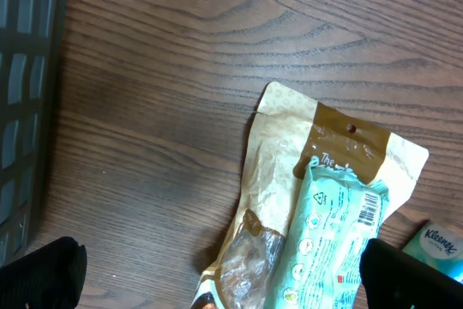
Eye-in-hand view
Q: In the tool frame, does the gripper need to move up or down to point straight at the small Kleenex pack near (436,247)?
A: Move the gripper down.
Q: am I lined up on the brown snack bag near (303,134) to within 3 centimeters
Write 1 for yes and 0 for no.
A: 0
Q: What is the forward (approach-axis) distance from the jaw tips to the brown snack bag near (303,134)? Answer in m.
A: About 0.129 meters, forward only.
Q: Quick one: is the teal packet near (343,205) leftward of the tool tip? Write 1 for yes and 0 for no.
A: 0
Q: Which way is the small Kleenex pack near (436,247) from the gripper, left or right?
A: I'd say right.
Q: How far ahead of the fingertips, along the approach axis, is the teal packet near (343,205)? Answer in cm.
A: Around 9.7 centimeters forward.
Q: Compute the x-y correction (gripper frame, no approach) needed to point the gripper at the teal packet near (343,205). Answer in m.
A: It's 0.096 meters right and 0.052 meters down.
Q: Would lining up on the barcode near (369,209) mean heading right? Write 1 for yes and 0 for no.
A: 1
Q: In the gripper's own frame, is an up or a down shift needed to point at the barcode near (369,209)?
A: Move the gripper down.
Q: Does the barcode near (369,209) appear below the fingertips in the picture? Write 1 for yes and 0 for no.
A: 0.
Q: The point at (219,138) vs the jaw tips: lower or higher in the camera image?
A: The point at (219,138) is higher in the camera image.
